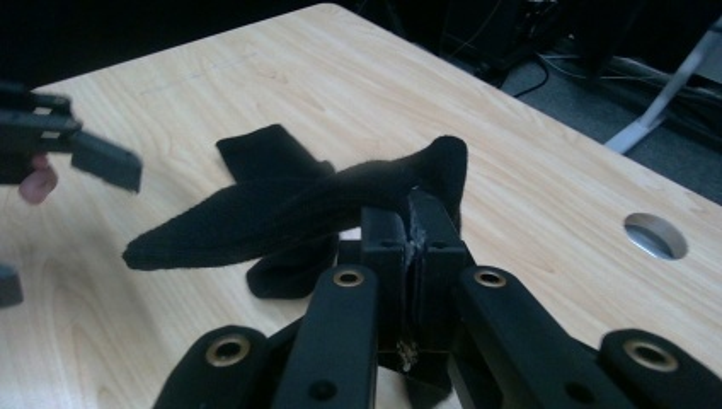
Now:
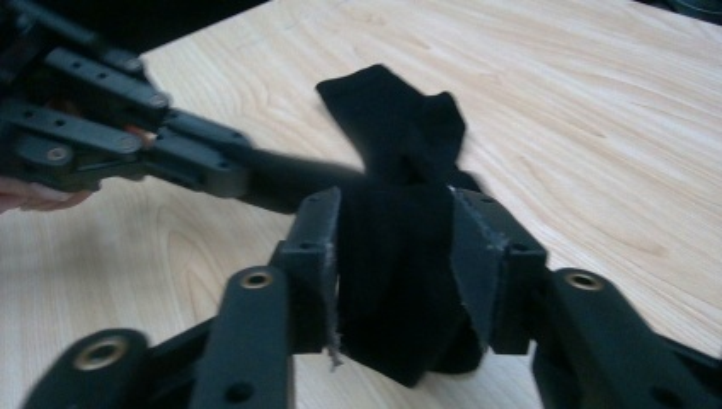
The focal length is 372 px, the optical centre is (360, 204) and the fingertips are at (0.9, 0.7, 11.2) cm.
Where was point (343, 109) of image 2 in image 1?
[240, 166]
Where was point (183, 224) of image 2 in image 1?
[70, 277]
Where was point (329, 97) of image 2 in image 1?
[228, 155]
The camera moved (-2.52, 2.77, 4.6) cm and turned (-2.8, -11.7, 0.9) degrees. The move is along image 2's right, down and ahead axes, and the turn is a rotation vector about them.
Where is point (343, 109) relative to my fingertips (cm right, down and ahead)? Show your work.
In image 1: (240, 166)
Lens distortion: small
Corrected for the turn = (240, 166) rotated by (2.8, 11.7, -0.9) degrees = (319, 151)
Shift in y = 151 - 109 = 42 px
Pixels from centre = 151 - 204 = -53 px
Depth = (focal length * move down - pixels from centre * move ahead) / shift = (372 * 2.77 - (-53) * 4.6) / 42 = (1030.44 - (-243.8)) / 42 = 1274.24 / 42 = 30.3 cm
Right of the camera = (x - centre x) * depth / focal length = (343 - 360) * 30.3 / 372 = -1.4 cm
Down from the camera = (y - centre y) * depth / focal length = (109 - 204) * 30.3 / 372 = -7.7 cm
From the fingertips = (right, down, depth) - fingertips = (-1.4, -7.7, 30.3) - (0.9, 0.7, 11.2) = (-2.3, -8.4, 19.1) cm
Would the fingertips close on that exact spot? no
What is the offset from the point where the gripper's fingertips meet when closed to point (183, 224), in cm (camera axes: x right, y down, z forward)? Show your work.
In image 1: (70, 277)
Lens distortion: small
Corrected for the turn = (70, 277) rotated by (2.8, 11.7, -0.9) degrees = (179, 254)
Shift in y = 254 - 224 = 30 px
Pixels from centre = 254 - 204 = 50 px
Depth = (focal length * move down - pixels from centre * move ahead) / shift = (372 * 2.77 - 50 * 4.6) / 30 = (1030.44 - 230) / 30 = 800.44 / 30 = 26.7 cm
Right of the camera = (x - centre x) * depth / focal length = (183 - 360) * 26.7 / 372 = -12.7 cm
Down from the camera = (y - centre y) * depth / focal length = (224 - 204) * 26.7 / 372 = 1.4 cm
From the fingertips = (right, down, depth) - fingertips = (-12.7, 1.4, 26.7) - (0.9, 0.7, 11.2) = (-13.6, 0.7, 15.5) cm
Would the fingertips close on that exact spot? no
